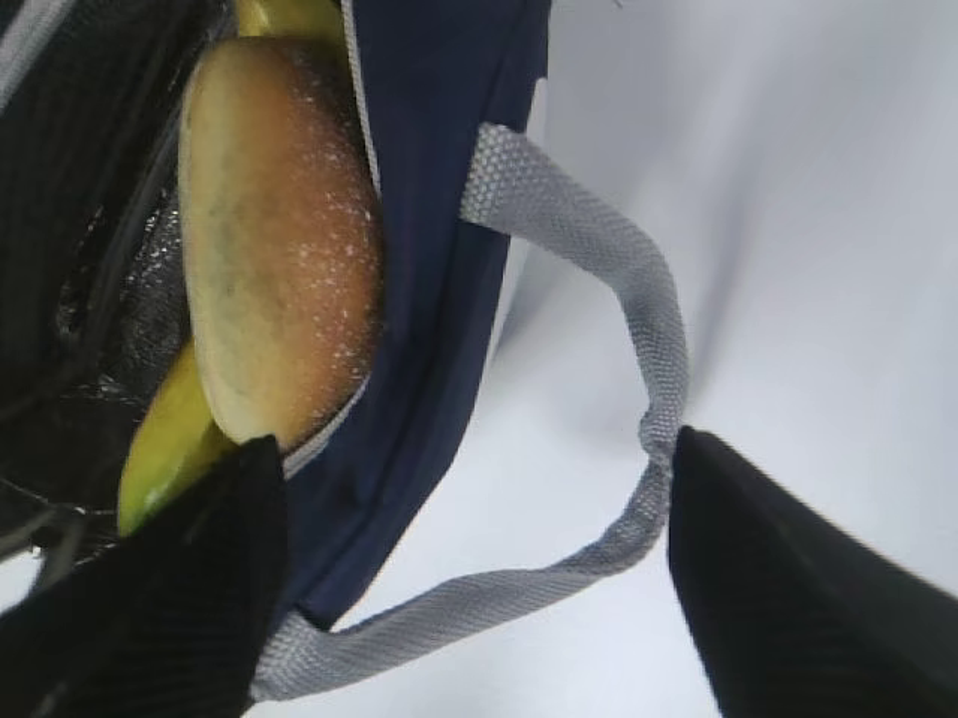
Suppose a robot must pull the banana at pixel column 172, row 440, not push it, so it lines up with the image centre. Which side of the banana at pixel column 172, row 440 should the gripper hold, right or left?
1. right
2. left
Answer: 1
Sweeping sideways from the photo's centre, which direction gets you to the bread at pixel column 277, row 255 before you hit the edge, right or left?
1. left
2. right
Answer: 1
